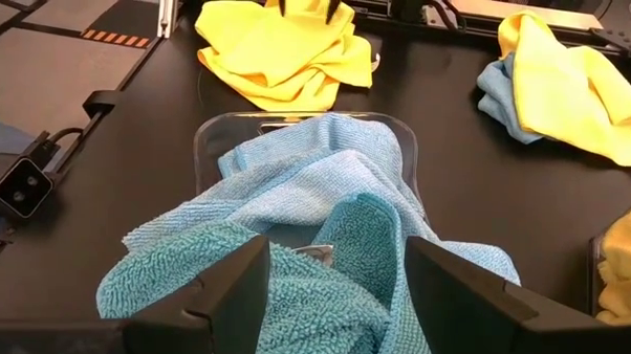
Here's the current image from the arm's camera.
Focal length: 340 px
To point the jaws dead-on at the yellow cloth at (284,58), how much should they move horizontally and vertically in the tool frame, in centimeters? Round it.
left by 4 cm; up by 6 cm

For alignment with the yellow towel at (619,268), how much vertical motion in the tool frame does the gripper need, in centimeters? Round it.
down by 11 cm

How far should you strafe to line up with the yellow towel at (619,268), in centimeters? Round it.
right by 26 cm

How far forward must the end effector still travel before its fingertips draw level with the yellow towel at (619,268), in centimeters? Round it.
15 cm

